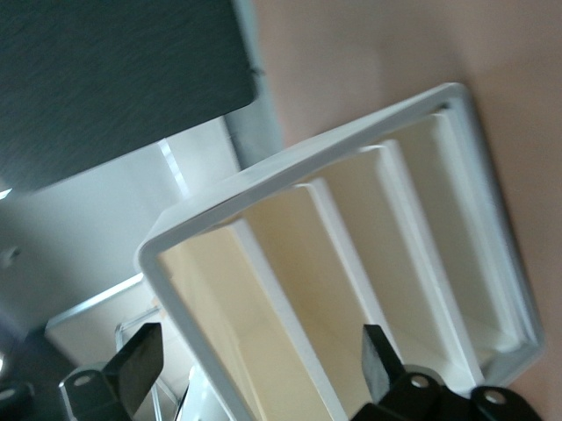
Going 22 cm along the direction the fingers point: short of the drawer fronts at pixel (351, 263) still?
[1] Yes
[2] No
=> [2]
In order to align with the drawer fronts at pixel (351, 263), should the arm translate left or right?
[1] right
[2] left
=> [1]
